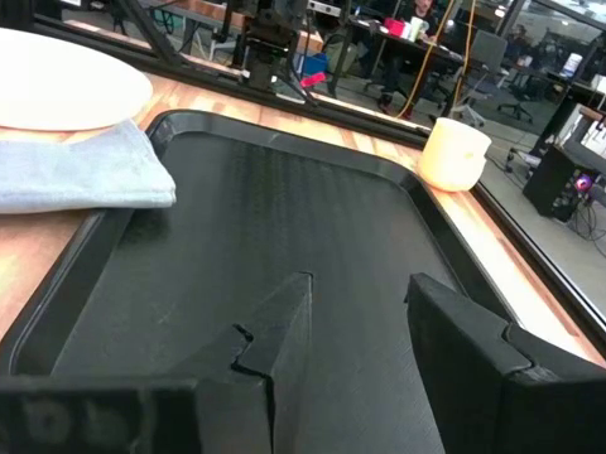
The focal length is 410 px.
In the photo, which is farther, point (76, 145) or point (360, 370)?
point (76, 145)

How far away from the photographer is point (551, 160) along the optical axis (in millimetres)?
3221

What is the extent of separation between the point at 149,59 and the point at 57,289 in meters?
0.544

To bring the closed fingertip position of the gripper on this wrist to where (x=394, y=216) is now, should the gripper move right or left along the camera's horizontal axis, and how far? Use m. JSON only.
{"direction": "right", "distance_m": 0.094}

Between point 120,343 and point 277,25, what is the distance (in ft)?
1.824

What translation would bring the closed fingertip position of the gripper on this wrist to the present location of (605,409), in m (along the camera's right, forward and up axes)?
(0.014, -0.067, -0.001)

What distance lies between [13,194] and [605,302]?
2.807 metres

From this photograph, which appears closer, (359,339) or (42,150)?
(359,339)

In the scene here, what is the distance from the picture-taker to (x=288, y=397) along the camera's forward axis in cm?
7.2

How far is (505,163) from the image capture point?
153.68 inches

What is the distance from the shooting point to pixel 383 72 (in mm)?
3640

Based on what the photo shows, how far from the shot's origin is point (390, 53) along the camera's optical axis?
3556mm

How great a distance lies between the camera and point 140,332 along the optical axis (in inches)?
10.19

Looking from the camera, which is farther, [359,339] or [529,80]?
[529,80]

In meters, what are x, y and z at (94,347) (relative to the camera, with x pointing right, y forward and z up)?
(-0.119, 0.242, -0.069)

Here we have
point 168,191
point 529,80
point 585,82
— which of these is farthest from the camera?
point 529,80

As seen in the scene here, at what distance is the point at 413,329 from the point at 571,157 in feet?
12.124

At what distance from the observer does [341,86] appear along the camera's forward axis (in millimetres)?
3754

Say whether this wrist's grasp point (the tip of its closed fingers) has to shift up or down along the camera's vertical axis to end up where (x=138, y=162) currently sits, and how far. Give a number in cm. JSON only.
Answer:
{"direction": "up", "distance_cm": 7.4}

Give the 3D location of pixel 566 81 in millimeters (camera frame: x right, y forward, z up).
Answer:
(2300, 3413, 1274)

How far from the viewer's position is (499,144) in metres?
4.333

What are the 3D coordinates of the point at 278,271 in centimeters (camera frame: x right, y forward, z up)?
(-2.0, 34.4, -3.7)

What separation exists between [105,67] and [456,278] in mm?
548

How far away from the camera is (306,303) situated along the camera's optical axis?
0.295 ft

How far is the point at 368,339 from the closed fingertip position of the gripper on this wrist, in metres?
0.214

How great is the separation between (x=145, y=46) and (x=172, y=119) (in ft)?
0.996

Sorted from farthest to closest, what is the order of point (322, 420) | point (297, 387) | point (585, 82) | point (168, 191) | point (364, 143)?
point (585, 82), point (364, 143), point (168, 191), point (322, 420), point (297, 387)
